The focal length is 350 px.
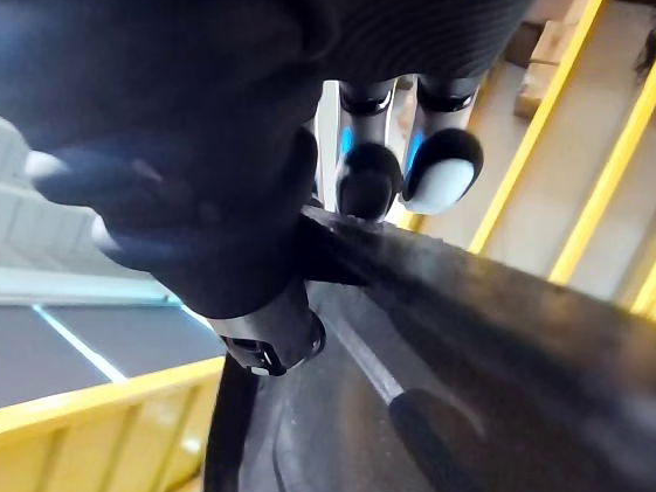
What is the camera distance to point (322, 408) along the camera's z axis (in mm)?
140

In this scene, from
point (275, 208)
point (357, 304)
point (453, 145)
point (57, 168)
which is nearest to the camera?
point (57, 168)

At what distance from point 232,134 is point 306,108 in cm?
1.6

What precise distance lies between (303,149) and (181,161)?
0.03m

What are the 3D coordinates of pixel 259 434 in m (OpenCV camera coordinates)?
(-0.040, 0.108, 0.197)

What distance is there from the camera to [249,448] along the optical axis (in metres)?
0.20

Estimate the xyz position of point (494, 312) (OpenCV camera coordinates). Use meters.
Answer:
(0.029, 0.012, 0.065)

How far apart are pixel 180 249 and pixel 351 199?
0.266 feet

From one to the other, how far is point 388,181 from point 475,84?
1.60 inches

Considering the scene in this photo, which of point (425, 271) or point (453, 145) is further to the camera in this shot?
point (453, 145)

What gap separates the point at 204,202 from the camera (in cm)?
7.1

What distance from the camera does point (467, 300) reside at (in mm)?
71

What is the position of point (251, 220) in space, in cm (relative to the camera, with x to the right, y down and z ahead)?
(-1.7, -0.6, 8.0)

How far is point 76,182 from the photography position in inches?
2.44

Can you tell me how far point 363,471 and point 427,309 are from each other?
0.234 feet

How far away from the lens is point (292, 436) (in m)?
0.18

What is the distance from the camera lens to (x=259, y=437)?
197 mm

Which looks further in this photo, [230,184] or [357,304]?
[357,304]

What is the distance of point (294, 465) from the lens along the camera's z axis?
0.580 ft

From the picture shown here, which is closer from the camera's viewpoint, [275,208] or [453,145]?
[275,208]

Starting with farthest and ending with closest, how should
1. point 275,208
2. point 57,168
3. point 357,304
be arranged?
point 357,304 → point 275,208 → point 57,168

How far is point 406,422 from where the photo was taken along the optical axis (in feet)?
0.28

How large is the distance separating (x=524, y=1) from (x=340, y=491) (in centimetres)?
17.3
